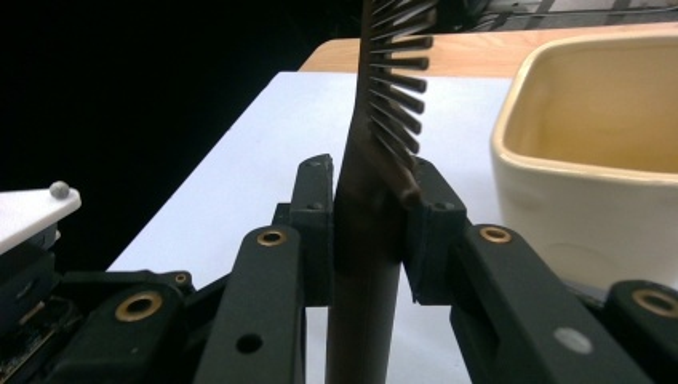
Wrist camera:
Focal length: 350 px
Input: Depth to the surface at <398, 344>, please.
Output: approximately 230 millimeters
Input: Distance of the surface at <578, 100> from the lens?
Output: approximately 190 millimeters
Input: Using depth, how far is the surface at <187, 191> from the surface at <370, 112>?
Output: approximately 411 millimeters
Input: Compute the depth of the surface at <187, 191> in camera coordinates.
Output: approximately 445 millimeters
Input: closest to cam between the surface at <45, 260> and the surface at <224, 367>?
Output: the surface at <224, 367>
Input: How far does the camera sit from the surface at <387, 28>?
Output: approximately 81 millimeters
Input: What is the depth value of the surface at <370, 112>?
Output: approximately 88 millimeters
